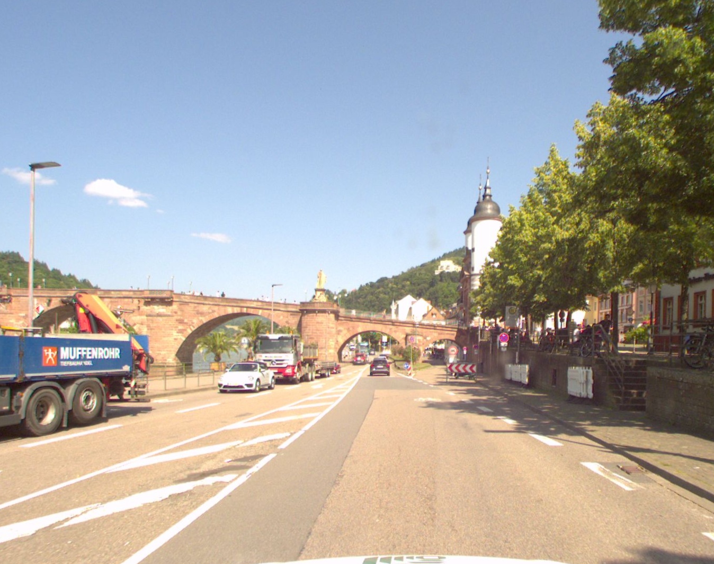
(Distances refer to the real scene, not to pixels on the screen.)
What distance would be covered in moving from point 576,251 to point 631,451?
11212mm

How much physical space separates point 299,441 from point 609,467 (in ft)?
17.0

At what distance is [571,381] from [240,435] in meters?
11.0

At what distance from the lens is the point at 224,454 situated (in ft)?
26.0

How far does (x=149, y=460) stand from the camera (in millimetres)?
7774

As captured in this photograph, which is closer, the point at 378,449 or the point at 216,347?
the point at 378,449

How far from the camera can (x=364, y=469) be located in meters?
6.66

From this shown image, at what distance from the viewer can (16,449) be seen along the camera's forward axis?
9.12m

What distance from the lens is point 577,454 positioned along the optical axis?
7.32m

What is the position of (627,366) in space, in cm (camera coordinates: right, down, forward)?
(811, 247, 1455)

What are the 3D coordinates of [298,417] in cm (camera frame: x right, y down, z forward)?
(-147, 344, 1297)

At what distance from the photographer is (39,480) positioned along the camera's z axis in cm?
663

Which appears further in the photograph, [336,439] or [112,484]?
[336,439]

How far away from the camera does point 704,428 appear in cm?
861

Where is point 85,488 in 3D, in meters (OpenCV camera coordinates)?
(-3.19, 2.42, 6.05)

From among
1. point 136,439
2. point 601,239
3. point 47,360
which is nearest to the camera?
point 136,439

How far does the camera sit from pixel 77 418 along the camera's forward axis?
12.2 metres

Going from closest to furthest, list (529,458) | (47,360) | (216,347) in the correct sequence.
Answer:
(529,458) < (47,360) < (216,347)

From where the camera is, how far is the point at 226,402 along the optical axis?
58.3 ft

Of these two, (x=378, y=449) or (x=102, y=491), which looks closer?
(x=102, y=491)

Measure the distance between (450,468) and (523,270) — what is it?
19.6 meters

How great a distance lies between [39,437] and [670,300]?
1543 inches

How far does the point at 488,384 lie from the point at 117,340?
1828 cm
